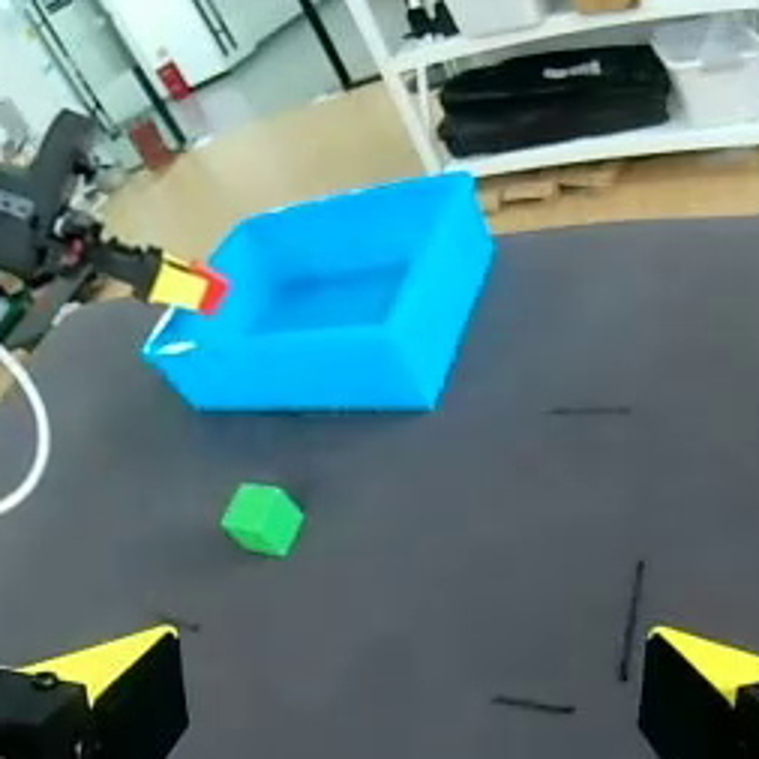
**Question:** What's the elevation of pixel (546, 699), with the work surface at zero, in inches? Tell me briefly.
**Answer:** Pixel (546, 699) is 0 in above the work surface.

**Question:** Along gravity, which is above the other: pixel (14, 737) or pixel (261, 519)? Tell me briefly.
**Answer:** Of pixel (14, 737) and pixel (261, 519), pixel (14, 737) is higher.

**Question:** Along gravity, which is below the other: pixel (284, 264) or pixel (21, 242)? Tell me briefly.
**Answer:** The one that's lower is pixel (284, 264).

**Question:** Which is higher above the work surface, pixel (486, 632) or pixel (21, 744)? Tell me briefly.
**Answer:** Of pixel (486, 632) and pixel (21, 744), pixel (21, 744) is higher.

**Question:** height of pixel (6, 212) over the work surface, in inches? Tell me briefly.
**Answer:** Relative to the work surface, the height of pixel (6, 212) is 9 in.

